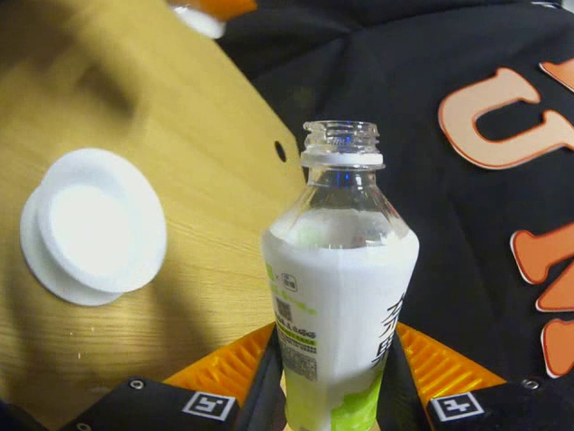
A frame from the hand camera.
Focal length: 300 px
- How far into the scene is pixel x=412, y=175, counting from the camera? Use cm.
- 52.9 cm
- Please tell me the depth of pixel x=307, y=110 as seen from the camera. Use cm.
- 71.9 cm
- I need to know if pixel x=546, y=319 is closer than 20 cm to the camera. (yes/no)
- no
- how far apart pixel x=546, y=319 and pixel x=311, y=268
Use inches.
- 19.9 in
